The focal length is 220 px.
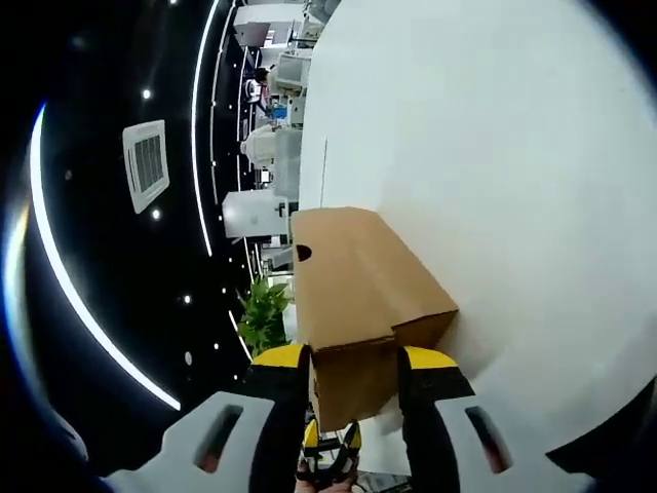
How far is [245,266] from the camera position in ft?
18.531

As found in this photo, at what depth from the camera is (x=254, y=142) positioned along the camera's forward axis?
7.281 feet

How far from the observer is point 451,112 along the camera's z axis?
121mm

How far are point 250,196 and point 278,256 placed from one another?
10.378ft

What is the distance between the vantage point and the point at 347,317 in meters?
0.113

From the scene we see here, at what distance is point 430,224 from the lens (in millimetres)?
167

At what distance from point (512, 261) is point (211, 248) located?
5133 millimetres

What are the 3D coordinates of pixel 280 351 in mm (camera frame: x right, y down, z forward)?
(-31, 50, 96)

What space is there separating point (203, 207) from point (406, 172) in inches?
182.93

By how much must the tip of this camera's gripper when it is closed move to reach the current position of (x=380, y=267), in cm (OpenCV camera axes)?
(1.4, -4.4, 2.2)

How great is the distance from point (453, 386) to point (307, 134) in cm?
95.3

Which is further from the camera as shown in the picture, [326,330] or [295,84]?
[295,84]

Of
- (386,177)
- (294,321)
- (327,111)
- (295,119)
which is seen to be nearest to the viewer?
(386,177)

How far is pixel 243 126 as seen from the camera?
5.091 meters

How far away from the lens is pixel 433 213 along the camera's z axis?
0.162m

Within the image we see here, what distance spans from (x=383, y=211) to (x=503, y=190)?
15.7cm

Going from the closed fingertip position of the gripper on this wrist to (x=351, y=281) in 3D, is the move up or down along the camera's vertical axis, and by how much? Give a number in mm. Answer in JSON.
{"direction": "up", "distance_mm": 36}

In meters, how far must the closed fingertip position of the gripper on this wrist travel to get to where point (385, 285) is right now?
0.038

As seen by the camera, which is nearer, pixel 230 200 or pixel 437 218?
pixel 437 218

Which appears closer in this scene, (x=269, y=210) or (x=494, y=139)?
(x=494, y=139)

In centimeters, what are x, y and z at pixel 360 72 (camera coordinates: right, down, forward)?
(2.6, -28.1, 25.4)

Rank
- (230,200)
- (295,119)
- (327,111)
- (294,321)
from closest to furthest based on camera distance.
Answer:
1. (327,111)
2. (294,321)
3. (295,119)
4. (230,200)

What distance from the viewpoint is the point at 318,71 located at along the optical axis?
1.829 ft

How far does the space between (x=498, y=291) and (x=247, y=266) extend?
6256 mm

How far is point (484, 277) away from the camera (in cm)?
11.7

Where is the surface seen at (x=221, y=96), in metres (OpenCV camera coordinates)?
(-3.192, -4.017, 3.850)

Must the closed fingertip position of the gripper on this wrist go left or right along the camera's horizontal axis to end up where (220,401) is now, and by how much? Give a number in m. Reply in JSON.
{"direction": "left", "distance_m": 0.054}
